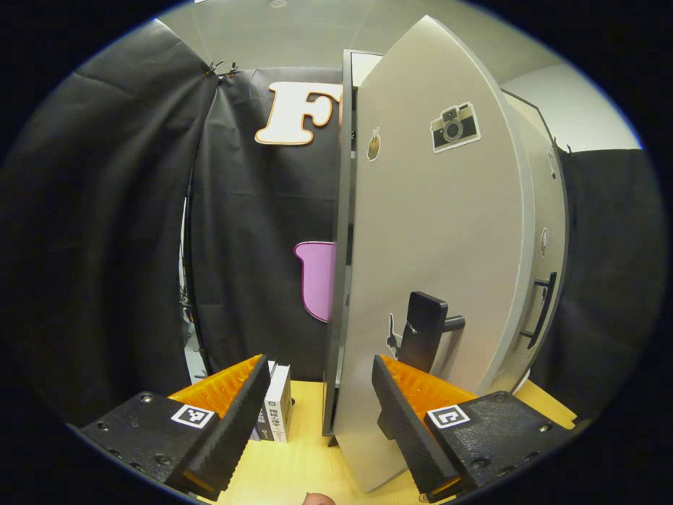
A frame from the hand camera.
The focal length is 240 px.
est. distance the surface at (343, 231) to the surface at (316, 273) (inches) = 15.1
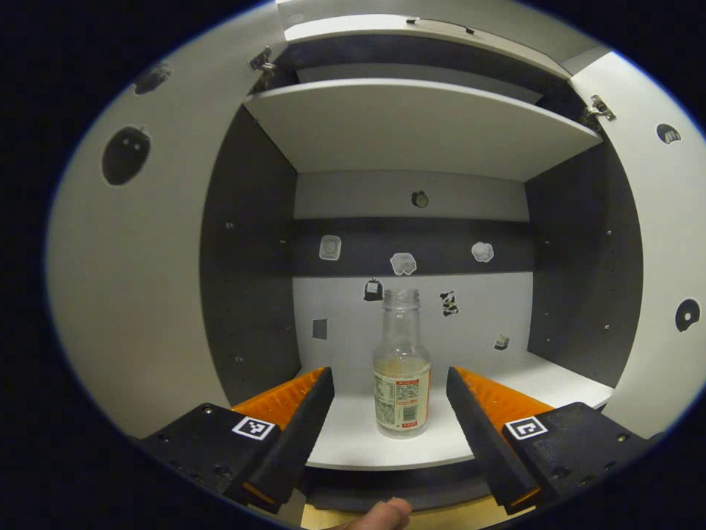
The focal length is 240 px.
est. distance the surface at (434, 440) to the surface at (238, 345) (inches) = 10.0
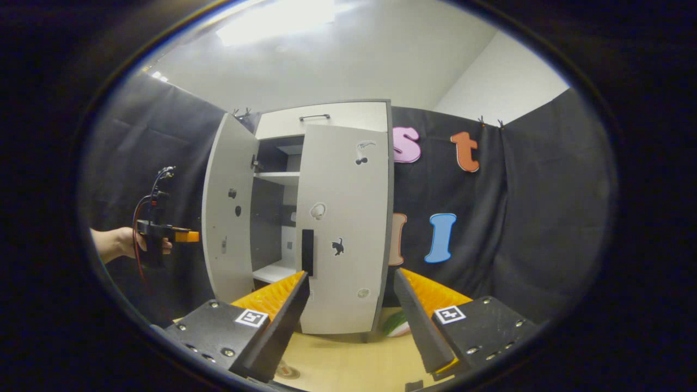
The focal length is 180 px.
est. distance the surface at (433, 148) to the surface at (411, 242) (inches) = 23.2
